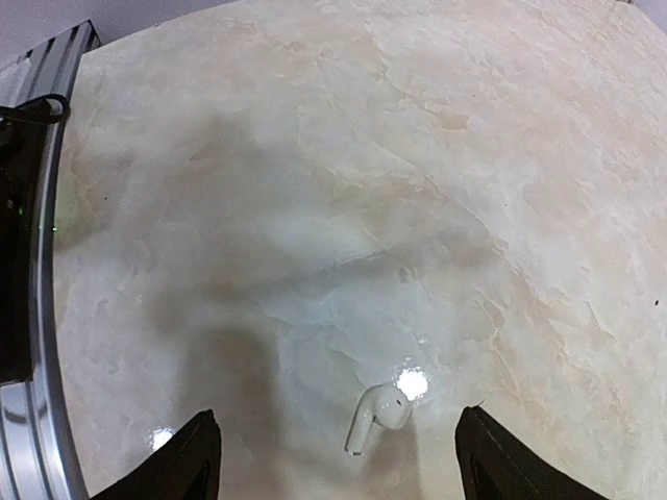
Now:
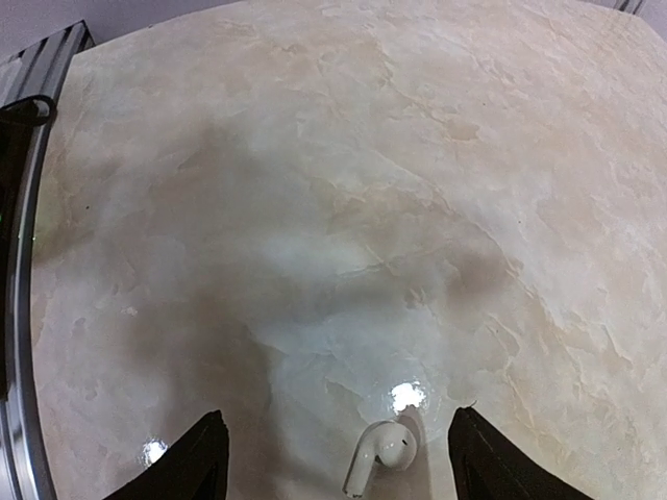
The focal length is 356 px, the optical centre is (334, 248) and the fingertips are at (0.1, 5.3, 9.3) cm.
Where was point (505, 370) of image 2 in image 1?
[492, 340]
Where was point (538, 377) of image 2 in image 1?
[523, 347]
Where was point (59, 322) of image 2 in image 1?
[82, 304]
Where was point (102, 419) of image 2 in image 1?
[124, 391]
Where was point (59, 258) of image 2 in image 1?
[80, 245]
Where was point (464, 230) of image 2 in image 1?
[453, 213]
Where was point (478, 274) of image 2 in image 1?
[466, 252]
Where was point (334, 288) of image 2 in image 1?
[334, 265]
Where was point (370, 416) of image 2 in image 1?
[368, 380]
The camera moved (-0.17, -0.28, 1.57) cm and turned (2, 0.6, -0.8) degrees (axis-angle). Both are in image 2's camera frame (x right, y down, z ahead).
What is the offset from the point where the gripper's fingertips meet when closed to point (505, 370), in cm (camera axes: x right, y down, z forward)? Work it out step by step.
Same point in image 1: (492, 340)
Lens distortion: too large to triangulate
Depth by eye ~ 12.6 cm
Right of the camera ~ 6.9 cm
Down from the camera ~ 4.9 cm
From the fingertips = (right, down, depth) - fingertips = (6.9, 4.9, 12.6) - (0.1, 5.3, 9.3) = (6.8, -0.4, 3.3) cm
Between the fingers? no
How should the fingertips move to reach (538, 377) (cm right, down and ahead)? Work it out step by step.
Same point in image 1: (523, 347)
Lens distortion: too large to triangulate
Depth by eye ~ 12.5 cm
Right of the camera ~ 8.5 cm
Down from the camera ~ 5.4 cm
From the fingertips = (right, down, depth) - fingertips = (8.5, 5.4, 12.5) - (0.1, 5.3, 9.3) = (8.4, 0.1, 3.2) cm
Between the fingers? no
